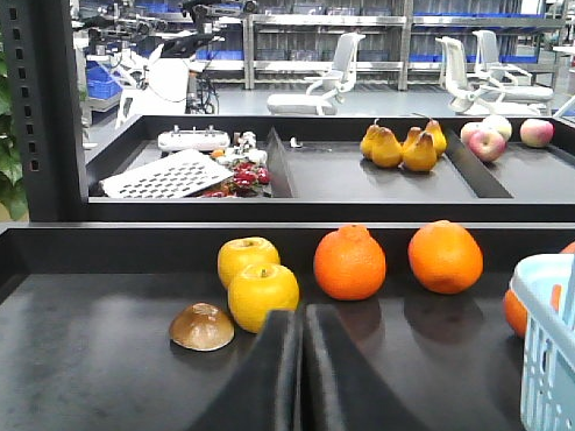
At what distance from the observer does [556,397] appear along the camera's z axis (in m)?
0.43

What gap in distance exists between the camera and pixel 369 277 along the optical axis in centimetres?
70.9

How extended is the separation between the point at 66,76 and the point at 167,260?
0.913 feet

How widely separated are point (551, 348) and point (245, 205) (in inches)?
21.03

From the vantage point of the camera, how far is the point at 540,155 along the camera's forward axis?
141.7cm

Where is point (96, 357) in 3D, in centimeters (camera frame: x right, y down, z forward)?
(-19.9, 14.7, 61.2)

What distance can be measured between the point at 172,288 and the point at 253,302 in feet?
0.57

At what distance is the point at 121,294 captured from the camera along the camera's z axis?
2.448 ft

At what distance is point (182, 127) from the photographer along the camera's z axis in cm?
149.3

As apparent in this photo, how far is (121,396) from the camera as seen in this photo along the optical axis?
0.55 metres

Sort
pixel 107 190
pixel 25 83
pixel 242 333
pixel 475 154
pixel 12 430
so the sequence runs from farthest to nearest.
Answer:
pixel 475 154 → pixel 107 190 → pixel 25 83 → pixel 242 333 → pixel 12 430

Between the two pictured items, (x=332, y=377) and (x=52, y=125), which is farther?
(x=52, y=125)

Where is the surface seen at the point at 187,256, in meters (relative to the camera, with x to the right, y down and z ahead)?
(-0.137, 0.057, 0.801)

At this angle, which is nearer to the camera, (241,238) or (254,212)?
(241,238)

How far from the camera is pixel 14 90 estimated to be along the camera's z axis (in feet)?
2.44

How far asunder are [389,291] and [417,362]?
0.16 m

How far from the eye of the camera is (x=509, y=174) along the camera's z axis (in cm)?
126.4

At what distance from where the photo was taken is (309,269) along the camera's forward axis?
2.666 feet

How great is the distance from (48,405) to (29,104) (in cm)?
39.7

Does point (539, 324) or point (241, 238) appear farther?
point (241, 238)

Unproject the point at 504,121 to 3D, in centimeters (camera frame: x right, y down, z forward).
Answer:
(55.7, -24.1, 147.1)

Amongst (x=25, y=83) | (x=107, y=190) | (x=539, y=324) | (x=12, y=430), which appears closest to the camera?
(x=539, y=324)

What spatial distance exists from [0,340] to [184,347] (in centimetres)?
19.9
